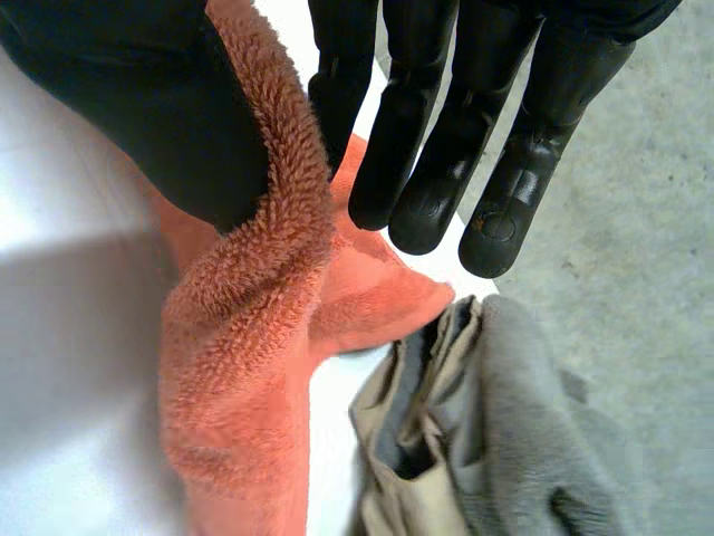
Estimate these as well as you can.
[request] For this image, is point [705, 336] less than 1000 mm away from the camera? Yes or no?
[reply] Yes
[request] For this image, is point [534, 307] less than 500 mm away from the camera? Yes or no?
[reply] No
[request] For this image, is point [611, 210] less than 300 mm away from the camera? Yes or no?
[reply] No
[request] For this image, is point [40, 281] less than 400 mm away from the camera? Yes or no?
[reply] Yes
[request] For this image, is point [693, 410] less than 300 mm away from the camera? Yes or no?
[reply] No
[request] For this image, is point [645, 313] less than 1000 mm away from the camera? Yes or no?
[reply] Yes
